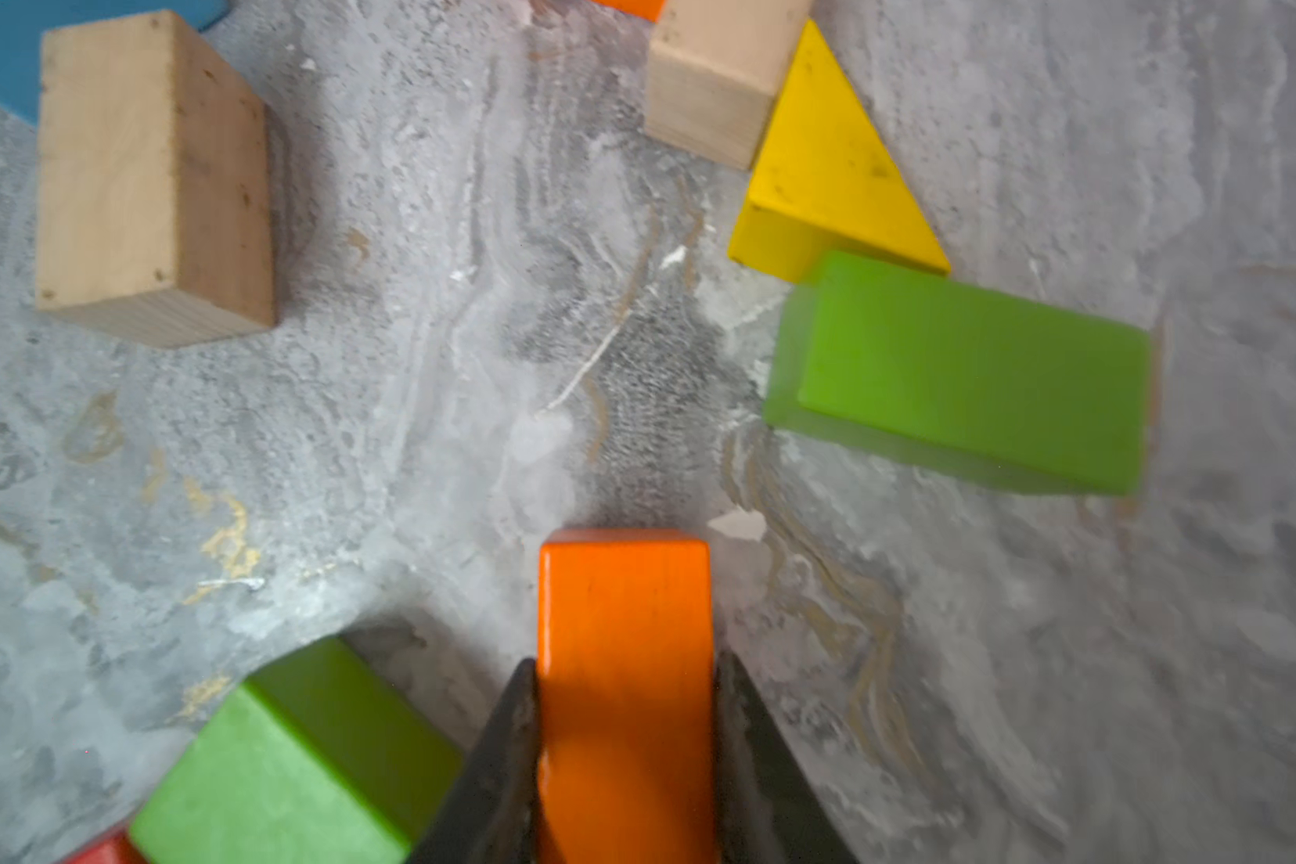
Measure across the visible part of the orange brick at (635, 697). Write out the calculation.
Physical size ≈ 2.7 cm
Edge pixels: (538, 697), (711, 697)
Size in the image = 711 − 538 = 173 px
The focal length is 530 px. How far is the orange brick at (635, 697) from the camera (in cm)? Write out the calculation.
Distance = focal length × physical size / size in the image = 530 × 2.7 / 173 = 8.3 cm
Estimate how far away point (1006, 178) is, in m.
0.133
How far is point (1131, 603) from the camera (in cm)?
11.5
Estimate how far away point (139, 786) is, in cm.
11.3
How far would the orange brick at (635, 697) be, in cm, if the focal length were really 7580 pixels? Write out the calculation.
Distance = focal length × physical size / size in the image = 7580 × 2.7 / 173 = 118.3 cm
